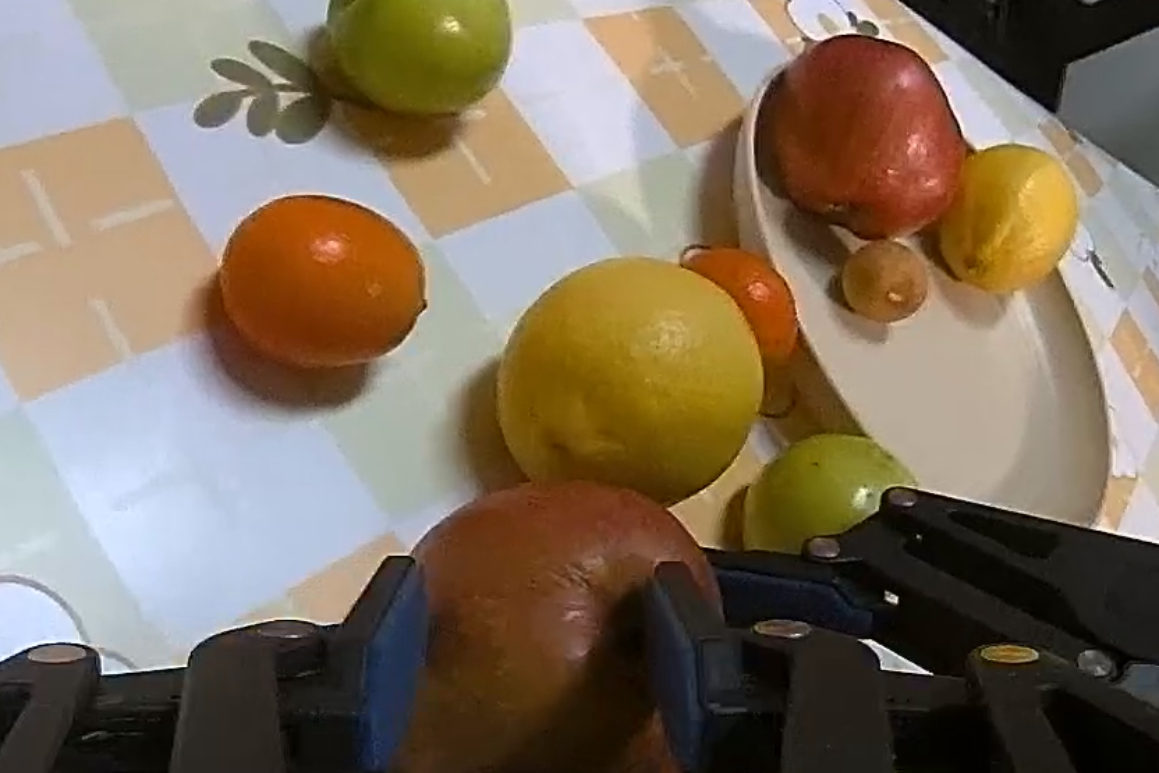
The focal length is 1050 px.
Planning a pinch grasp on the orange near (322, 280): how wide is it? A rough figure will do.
Around 4cm across.

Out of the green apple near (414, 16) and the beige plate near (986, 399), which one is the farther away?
The beige plate lies farther out.

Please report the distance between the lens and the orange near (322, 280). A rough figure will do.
Somewhere near 20cm.

